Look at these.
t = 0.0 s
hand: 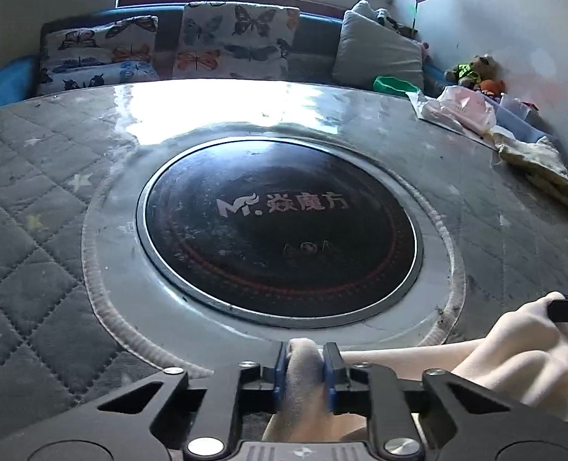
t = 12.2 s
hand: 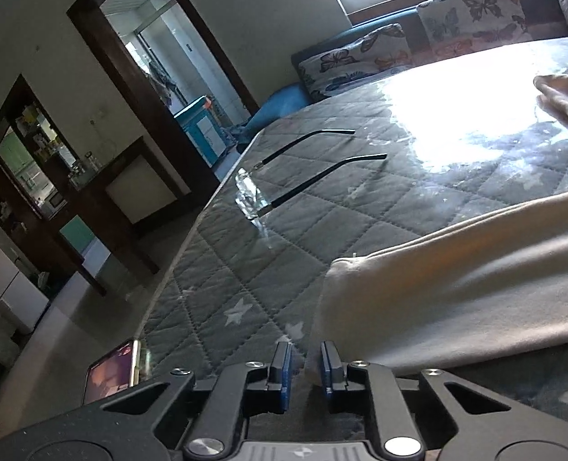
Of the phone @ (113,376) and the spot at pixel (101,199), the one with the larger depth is the spot at pixel (101,199).
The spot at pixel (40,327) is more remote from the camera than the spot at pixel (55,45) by 48.6 inches.
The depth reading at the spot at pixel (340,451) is 2.2 inches.
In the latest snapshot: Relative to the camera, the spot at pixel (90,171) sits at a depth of 95.9 inches.
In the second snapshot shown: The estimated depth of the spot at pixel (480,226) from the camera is 5.6 inches.
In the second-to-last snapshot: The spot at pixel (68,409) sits 4.9 inches from the camera.
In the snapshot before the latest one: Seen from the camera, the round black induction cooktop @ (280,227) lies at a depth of 10.2 inches.
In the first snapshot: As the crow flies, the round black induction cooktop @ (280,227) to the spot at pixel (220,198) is 2.3 inches.
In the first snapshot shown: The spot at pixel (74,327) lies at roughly 6.3 inches from the camera.
